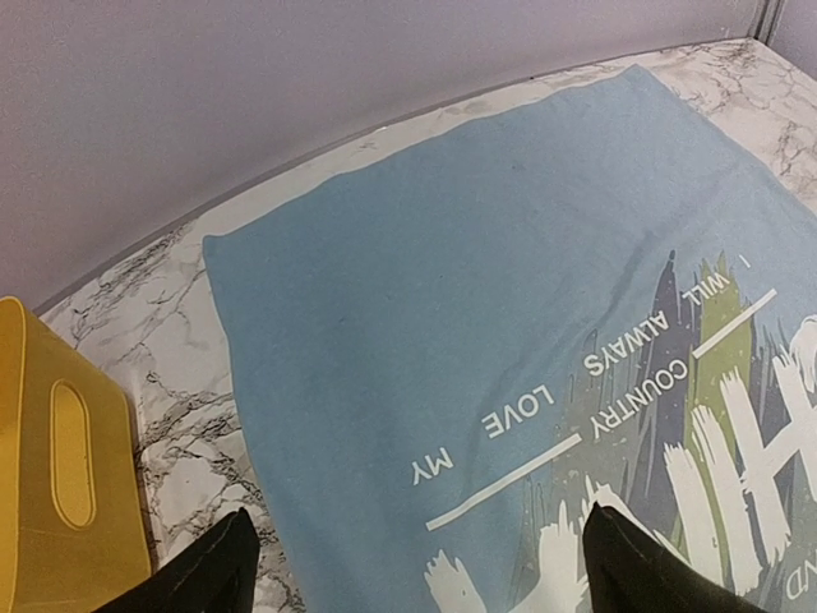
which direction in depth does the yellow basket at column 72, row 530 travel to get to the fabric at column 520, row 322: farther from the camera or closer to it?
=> farther
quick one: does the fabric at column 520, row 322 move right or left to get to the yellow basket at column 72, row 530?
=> left
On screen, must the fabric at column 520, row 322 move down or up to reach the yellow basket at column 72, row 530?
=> down
